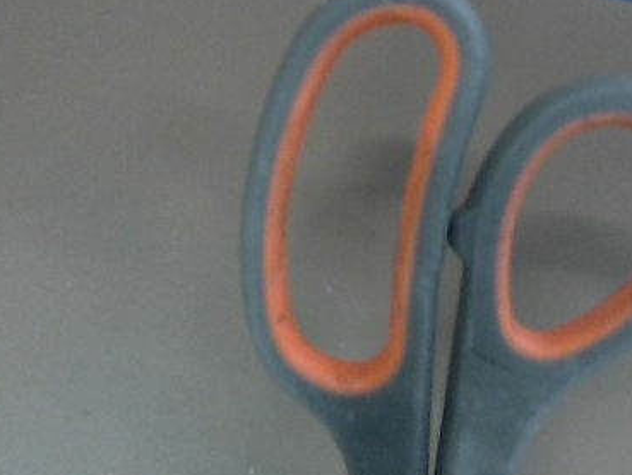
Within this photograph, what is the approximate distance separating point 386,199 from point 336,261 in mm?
17

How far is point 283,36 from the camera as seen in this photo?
0.542ft

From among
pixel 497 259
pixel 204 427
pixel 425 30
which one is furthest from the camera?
pixel 204 427

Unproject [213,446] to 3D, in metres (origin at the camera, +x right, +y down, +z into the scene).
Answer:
(-0.024, 0.048, 0.184)

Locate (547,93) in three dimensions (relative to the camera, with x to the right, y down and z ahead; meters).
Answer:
(0.044, -0.028, 0.151)

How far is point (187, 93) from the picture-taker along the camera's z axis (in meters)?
0.168

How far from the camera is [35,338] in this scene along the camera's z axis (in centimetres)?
17.9

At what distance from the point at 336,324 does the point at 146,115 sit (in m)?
0.061

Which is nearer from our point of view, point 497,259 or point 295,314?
point 497,259

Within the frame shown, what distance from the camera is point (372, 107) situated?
16.8cm

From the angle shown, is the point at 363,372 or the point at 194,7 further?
the point at 194,7

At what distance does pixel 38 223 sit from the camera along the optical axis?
0.173m

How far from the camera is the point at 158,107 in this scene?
16.8cm

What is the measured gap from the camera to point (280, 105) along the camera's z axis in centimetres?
15.3

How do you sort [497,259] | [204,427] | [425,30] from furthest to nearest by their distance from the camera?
[204,427] → [425,30] → [497,259]

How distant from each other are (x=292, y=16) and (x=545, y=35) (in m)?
0.053

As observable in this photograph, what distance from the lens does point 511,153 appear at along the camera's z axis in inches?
5.57

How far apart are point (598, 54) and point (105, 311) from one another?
0.393 feet

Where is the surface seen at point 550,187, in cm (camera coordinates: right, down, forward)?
(5.1, -1.1, 17.1)

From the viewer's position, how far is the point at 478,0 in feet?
0.535

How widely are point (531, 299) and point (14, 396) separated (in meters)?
0.118

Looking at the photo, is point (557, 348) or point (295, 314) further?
point (295, 314)
